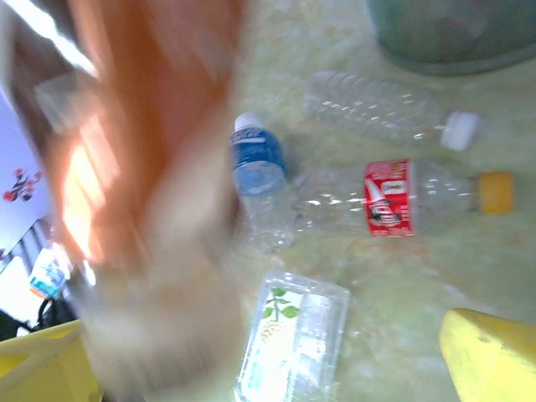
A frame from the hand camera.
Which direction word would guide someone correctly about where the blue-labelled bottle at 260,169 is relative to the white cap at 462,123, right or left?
left
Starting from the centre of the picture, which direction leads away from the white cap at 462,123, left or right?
left
